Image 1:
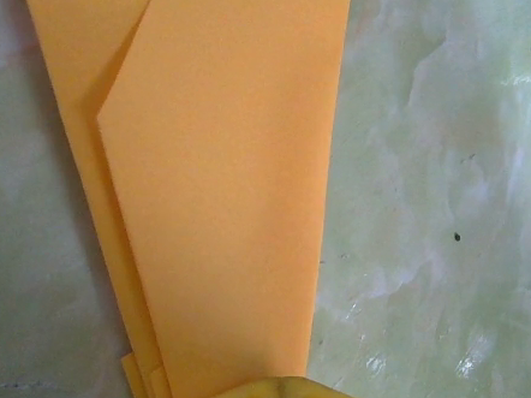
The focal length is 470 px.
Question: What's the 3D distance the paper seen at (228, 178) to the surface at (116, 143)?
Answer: 0.8 inches

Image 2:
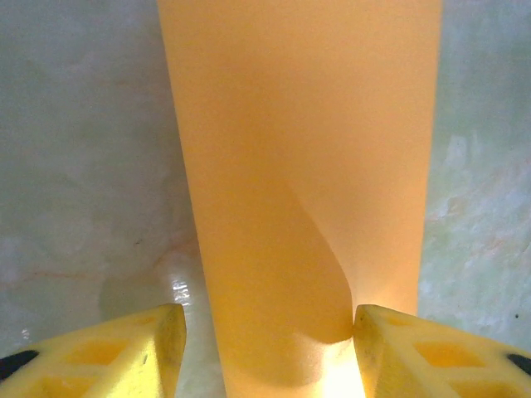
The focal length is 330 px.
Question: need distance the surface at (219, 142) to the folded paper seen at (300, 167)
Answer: 1.0 inches

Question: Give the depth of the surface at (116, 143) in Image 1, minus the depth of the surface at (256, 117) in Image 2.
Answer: -0.9 inches

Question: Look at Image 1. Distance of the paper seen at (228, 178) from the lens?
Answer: 3.1 inches

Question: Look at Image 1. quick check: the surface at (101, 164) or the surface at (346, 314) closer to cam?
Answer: the surface at (101, 164)

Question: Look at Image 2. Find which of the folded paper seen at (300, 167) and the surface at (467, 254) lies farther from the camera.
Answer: the surface at (467, 254)

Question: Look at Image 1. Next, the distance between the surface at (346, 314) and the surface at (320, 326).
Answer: 0.4 inches

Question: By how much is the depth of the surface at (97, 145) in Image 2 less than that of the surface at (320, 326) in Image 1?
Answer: 1.0 inches

